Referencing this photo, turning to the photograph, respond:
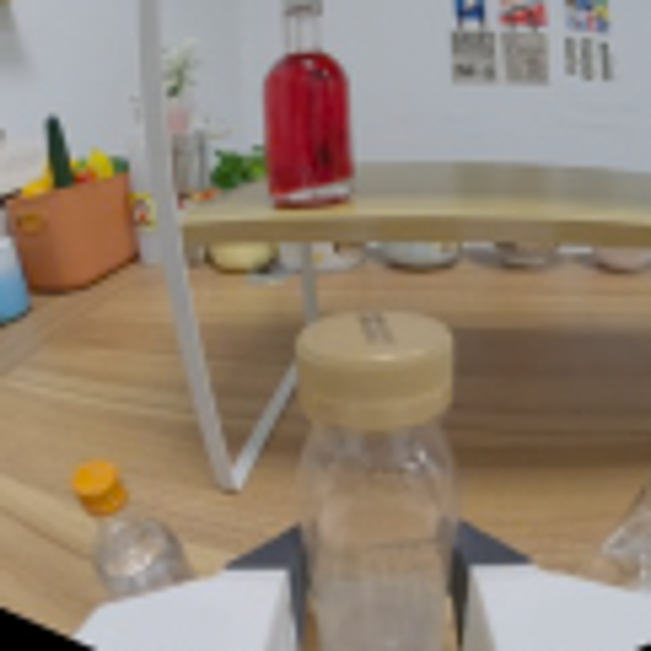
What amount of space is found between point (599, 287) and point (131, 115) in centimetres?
130.4

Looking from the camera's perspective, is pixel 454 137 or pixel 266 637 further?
pixel 454 137

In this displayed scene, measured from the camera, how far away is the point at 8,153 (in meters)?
0.61

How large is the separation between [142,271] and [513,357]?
0.55m

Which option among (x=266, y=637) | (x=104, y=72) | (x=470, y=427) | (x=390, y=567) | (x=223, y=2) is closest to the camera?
(x=266, y=637)

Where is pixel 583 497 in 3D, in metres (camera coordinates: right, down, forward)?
(0.143, 0.101, 0.225)

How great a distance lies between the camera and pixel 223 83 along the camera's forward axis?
174.9 centimetres

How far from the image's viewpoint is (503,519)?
0.22 m

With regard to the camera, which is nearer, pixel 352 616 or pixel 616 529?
pixel 352 616

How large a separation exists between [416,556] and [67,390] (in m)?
0.38

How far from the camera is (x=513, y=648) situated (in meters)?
0.06

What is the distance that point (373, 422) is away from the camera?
0.09m

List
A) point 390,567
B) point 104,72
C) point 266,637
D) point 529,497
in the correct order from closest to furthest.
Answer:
point 266,637
point 390,567
point 529,497
point 104,72

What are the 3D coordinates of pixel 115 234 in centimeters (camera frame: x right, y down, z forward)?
(-32.9, -13.7, 67.2)

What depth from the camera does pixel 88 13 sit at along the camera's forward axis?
3.029 feet

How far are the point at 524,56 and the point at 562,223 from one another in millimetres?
1917

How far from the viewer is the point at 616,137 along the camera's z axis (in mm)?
1612

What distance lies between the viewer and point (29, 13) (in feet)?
2.38

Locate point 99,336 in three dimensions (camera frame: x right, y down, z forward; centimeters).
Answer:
(-25.3, 1.5, 48.4)

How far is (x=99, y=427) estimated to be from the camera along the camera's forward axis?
32.8 cm

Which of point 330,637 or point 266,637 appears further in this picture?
point 330,637

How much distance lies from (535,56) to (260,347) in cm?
183.8

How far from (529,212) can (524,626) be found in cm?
14.8
